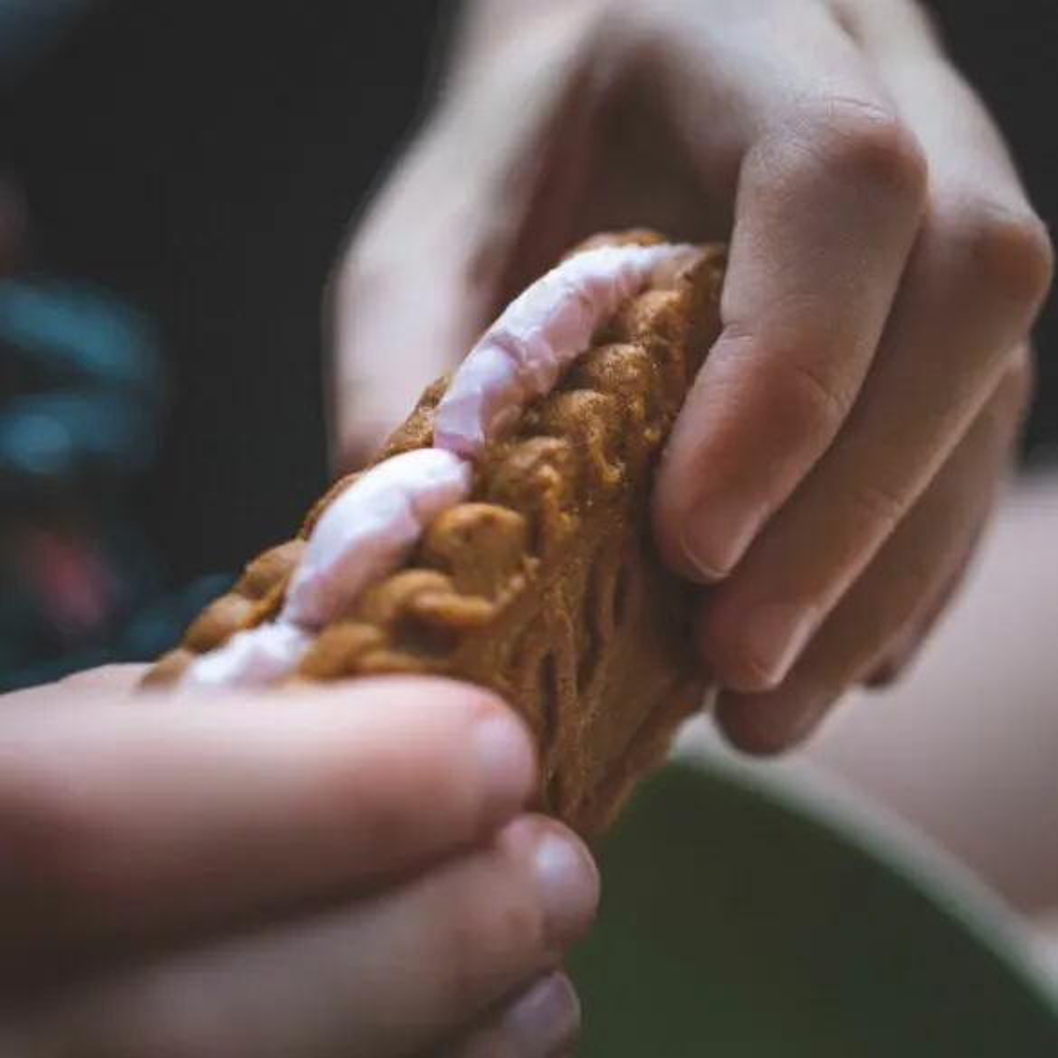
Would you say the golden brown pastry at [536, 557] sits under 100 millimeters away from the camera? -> No.
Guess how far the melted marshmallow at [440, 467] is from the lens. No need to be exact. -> Roughly 238 millimeters.
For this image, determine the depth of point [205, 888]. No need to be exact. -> 202 millimeters, roughly.
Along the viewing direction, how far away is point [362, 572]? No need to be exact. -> Close to 228 millimeters.
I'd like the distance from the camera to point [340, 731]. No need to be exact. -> Its depth is about 208 millimeters.
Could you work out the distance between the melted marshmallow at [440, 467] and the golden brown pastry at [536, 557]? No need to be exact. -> roughly 14 millimeters
